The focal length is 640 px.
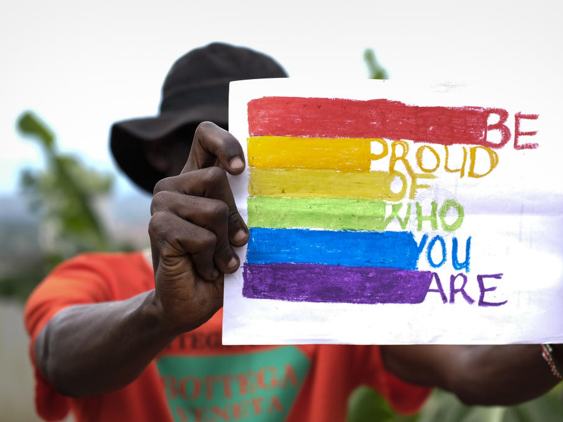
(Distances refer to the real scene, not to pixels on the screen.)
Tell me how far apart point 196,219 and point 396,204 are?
307 mm

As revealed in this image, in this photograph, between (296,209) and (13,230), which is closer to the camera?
(296,209)

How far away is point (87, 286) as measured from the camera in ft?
4.27

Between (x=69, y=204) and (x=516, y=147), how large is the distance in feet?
8.62

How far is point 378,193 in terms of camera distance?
0.97 m

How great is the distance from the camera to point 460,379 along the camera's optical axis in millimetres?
1253

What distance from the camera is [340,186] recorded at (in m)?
0.96

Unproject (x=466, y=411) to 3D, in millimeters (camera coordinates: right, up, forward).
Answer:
(699, -757, 2399)

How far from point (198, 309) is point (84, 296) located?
45 centimetres

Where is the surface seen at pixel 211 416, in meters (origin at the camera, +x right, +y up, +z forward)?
(-0.14, -0.41, 1.29)

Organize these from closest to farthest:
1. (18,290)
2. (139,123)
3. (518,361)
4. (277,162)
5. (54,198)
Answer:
1. (277,162)
2. (518,361)
3. (139,123)
4. (54,198)
5. (18,290)

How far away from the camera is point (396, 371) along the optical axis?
1.42m

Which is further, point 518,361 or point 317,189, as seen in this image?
point 518,361

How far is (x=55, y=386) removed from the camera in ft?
3.82

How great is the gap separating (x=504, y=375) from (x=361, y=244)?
45 cm

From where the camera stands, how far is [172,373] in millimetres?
1294

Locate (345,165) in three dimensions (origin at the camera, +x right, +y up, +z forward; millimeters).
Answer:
(96, 69, 963)

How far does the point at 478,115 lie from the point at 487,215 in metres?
0.15

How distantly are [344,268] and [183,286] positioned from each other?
24 centimetres

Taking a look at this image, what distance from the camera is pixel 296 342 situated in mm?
958

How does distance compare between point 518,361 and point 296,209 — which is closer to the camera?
point 296,209

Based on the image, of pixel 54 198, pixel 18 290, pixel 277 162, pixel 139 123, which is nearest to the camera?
pixel 277 162

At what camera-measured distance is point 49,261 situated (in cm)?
397
